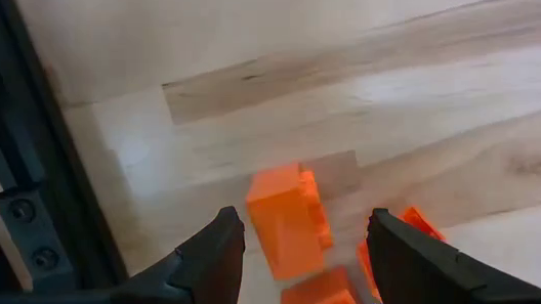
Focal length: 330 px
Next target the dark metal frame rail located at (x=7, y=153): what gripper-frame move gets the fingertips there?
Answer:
4.3 inches to the left, 0.7 inches up, 0.7 inches forward
